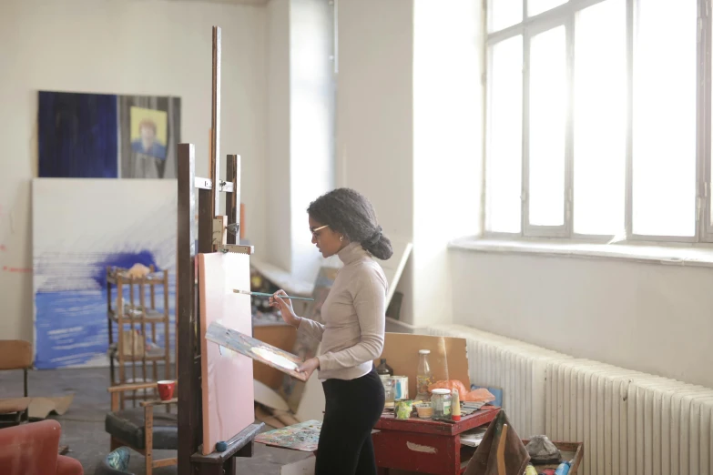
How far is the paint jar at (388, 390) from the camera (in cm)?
402.3
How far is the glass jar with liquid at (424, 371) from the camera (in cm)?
421.5
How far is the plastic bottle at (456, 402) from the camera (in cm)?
358.0
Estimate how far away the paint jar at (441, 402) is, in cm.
359.2
